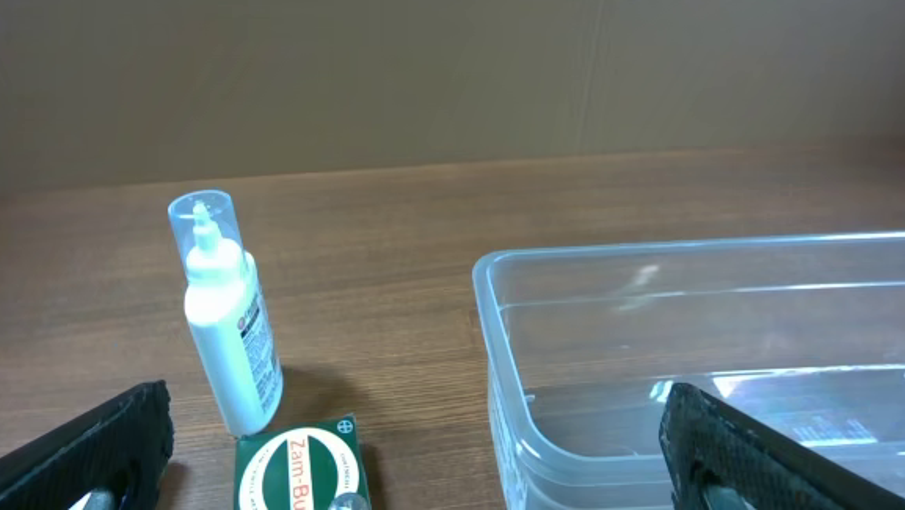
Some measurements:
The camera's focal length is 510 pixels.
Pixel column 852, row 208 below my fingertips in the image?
no
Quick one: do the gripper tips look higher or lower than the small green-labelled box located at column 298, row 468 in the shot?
higher
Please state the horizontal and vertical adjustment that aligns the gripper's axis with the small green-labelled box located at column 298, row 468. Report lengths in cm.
5.8 left and 13.7 down
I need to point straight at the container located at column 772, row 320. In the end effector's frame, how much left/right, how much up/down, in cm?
21.2 right and 11.1 down
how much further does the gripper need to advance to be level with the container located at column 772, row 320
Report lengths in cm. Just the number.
17.8
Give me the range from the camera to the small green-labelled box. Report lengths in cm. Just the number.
24.2
